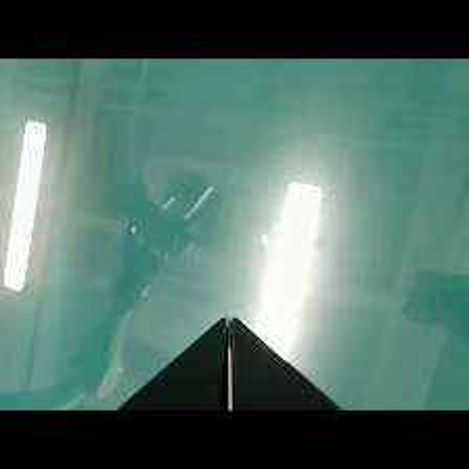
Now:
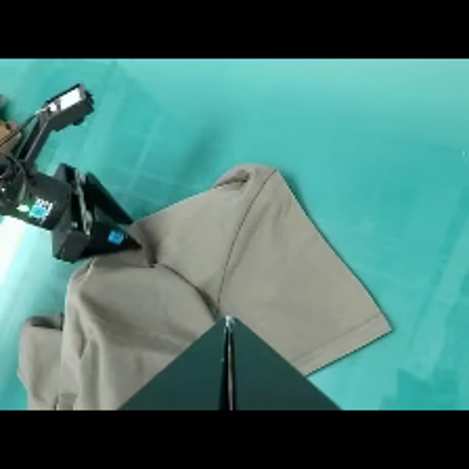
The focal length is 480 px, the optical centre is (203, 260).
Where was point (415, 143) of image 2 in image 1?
out of view
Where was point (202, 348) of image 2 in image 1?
on the gripper
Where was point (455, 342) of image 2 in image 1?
out of view
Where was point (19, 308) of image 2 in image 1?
out of view
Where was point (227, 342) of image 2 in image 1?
on the gripper
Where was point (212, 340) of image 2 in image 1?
on the gripper
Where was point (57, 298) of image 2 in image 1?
out of view
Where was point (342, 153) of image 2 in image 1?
out of view
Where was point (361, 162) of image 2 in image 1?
out of view
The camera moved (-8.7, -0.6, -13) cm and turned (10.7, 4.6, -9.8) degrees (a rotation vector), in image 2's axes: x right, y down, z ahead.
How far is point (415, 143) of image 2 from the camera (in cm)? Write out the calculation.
Same point in image 1: out of view, so can't triangulate
Depth ≈ 49.7 cm
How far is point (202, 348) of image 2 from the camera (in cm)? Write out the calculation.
Same point in image 1: it moves with the camera, so can't triangulate
Depth ≈ 14.0 cm
